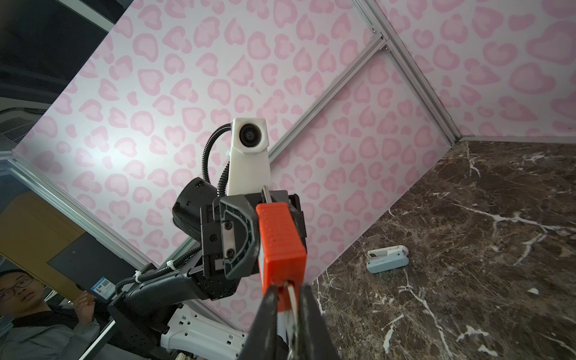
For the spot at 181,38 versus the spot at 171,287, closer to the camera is the spot at 171,287.
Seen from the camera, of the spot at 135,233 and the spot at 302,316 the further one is the spot at 135,233.
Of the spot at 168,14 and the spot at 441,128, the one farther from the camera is the spot at 441,128.
